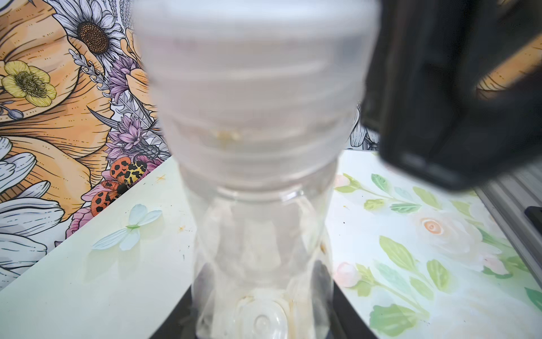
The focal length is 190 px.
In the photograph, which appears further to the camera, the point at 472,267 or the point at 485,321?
the point at 472,267

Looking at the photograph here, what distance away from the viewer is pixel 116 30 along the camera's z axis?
1.391 ft

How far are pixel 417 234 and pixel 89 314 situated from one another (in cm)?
47.6

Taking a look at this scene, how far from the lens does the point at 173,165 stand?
53.9cm

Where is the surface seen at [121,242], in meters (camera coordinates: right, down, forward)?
(-0.263, 0.134, 0.347)

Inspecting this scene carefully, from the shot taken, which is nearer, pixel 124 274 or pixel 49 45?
pixel 124 274

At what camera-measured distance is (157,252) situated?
0.321m

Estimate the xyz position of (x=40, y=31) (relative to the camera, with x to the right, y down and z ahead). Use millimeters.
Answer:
(-377, -208, 317)

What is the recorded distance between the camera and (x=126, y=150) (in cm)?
47.0

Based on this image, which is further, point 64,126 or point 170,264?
point 64,126

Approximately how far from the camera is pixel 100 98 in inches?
16.03

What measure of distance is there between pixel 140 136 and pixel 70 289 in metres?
0.327

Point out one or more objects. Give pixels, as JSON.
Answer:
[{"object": "bottle", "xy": [258, 234]}]

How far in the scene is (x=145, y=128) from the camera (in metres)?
0.511

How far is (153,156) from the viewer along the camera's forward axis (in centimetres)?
54.3

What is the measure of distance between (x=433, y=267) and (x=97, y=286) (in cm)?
47.7

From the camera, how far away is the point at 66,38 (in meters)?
0.348

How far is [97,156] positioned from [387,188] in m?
0.606
